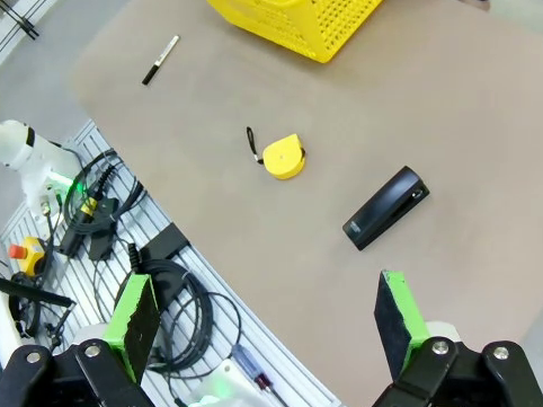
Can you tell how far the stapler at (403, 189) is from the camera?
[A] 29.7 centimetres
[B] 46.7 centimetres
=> [B]
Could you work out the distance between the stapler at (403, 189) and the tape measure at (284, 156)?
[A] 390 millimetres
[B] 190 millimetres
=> [B]
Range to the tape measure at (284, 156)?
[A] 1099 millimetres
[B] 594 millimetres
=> [B]
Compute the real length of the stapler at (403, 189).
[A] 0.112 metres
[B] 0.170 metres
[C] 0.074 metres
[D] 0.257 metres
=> [A]
